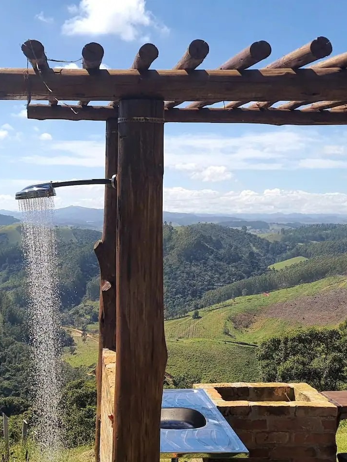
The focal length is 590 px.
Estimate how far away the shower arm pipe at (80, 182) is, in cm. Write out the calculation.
Endpoints: (51, 181), (116, 181)
True size ≈ 31.3 cm
Size in the image = 116 - 51 = 65 px
Distance = focal length × true size / size in the image = 590 × 31.3 / 65 = 284.1 cm
